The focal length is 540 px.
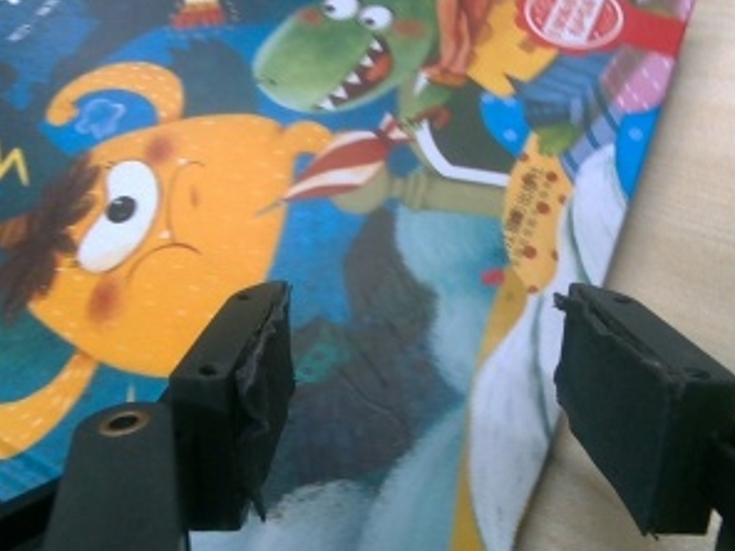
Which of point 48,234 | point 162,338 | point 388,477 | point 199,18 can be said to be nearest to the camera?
point 388,477

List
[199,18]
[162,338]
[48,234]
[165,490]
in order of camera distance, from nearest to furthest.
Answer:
[165,490] < [162,338] < [48,234] < [199,18]

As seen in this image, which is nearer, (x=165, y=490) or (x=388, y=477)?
(x=165, y=490)

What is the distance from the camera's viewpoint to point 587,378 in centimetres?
8.6

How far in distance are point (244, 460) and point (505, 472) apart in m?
0.052

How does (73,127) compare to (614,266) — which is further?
(73,127)

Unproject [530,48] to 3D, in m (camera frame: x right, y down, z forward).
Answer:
(0.054, -0.076, 0.179)

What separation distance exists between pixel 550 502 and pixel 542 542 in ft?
0.036

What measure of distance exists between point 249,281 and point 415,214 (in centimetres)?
4.9

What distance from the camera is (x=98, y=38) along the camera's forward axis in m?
0.205

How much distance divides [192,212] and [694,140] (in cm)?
15.5

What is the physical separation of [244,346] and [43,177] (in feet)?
0.461

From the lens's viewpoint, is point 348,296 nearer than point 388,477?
No

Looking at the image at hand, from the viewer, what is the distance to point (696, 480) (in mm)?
67

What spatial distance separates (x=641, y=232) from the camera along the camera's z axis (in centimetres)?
15.0

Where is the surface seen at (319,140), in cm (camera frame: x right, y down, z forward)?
(-1.5, -4.3, 17.2)

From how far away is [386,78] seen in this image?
18.0cm

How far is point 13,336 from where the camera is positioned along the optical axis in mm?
142

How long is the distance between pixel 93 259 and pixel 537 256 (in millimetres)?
125

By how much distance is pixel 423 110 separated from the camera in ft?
0.566

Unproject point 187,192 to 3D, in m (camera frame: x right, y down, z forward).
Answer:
(-0.056, -0.026, 0.168)

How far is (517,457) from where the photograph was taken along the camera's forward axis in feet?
0.332

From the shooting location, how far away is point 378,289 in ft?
0.445
